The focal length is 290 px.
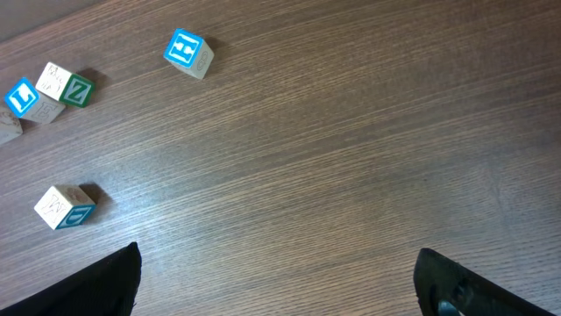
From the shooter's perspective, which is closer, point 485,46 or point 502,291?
point 502,291

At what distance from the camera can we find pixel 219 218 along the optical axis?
0.270 meters

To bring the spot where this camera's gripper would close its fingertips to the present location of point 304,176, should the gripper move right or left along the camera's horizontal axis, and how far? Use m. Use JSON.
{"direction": "right", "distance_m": 0.025}

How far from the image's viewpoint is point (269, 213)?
26.5 centimetres

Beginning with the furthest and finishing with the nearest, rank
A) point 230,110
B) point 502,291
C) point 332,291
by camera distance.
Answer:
point 230,110 > point 332,291 > point 502,291

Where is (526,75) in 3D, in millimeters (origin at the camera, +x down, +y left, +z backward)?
(-74, -223, -253)

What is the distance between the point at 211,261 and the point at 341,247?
4.76 inches

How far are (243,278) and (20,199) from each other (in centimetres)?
25.1

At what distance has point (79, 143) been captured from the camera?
29.6 cm

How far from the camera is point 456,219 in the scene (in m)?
0.246

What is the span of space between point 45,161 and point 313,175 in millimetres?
282

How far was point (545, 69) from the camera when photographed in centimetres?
25.1

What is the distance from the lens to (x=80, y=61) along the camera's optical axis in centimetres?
30.7

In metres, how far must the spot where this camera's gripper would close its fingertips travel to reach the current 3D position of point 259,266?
0.179

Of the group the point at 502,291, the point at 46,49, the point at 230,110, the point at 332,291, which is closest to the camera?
the point at 502,291

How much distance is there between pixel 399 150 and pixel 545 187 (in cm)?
12.4

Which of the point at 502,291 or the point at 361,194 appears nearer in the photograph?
the point at 502,291

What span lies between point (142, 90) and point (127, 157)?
71mm

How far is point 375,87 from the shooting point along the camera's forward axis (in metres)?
0.267

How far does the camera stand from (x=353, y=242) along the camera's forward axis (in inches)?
9.99

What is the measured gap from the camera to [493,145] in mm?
249

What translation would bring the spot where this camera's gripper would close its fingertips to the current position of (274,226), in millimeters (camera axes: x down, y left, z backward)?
(30, 3, -169)

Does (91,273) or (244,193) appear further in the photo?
(244,193)

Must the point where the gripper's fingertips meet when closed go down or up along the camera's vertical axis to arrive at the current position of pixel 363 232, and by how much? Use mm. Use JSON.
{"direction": "down", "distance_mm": 32}

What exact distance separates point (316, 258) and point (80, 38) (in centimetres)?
34.1

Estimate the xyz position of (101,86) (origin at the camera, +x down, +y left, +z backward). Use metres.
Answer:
(-0.075, 0.188, -0.300)

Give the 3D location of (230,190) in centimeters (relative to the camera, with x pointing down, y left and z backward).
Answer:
(3.2, 4.5, -27.2)
